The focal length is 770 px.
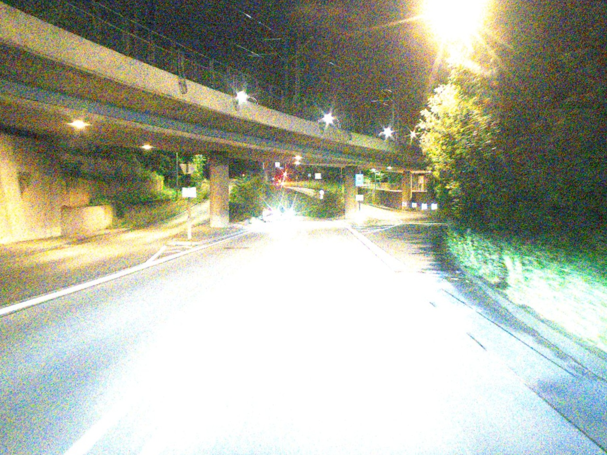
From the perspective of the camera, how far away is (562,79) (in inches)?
497

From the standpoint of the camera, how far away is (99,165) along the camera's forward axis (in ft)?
206

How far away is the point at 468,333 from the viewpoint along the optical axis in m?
9.85

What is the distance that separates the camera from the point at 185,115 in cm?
3713

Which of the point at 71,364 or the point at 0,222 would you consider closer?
the point at 71,364

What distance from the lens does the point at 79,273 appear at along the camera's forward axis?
63.5 feet

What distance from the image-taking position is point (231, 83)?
40363 mm

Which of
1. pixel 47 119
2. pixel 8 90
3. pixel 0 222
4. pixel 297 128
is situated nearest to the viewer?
pixel 8 90

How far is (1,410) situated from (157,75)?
2616 cm

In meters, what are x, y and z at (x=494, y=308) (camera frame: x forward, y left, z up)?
(12.26, -3.08, -1.25)

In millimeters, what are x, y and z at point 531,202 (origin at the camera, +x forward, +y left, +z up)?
(14066, -4247, 435)

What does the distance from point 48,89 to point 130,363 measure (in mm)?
20942

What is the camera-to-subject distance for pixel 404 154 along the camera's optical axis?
77436 millimetres

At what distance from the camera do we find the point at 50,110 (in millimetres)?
27269

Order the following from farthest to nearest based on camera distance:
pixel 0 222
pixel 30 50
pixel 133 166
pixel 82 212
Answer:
pixel 133 166 > pixel 82 212 > pixel 0 222 > pixel 30 50

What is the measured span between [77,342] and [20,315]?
2689 mm

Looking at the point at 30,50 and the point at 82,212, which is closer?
the point at 30,50

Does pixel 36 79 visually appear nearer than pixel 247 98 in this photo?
Yes

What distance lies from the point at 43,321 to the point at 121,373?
3856 mm

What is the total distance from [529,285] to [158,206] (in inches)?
2527

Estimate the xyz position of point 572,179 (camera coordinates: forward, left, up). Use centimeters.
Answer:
(1076, -385, 66)

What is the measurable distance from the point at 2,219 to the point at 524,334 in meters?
28.3

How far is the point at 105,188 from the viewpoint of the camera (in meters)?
60.1
